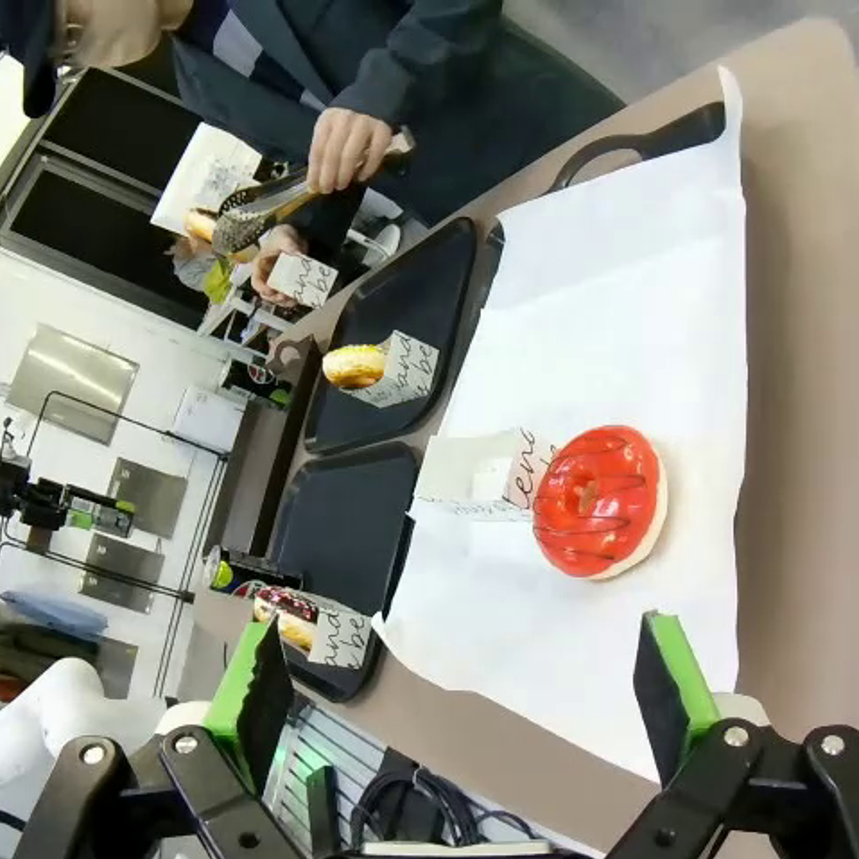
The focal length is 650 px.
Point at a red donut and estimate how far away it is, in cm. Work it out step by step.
Position in the image: (603, 494)
Opposite edges: (599, 427), (599, 578)
Apparent span = 578 − 427 = 151 px
Actual span ≈ 9.0 cm
Distance = focal length × actual span / apparent span = 650 × 9.0 / 151 = 38.7 cm
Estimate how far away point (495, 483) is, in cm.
42.1
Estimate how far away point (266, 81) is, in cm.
71.5
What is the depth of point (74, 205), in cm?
366.4
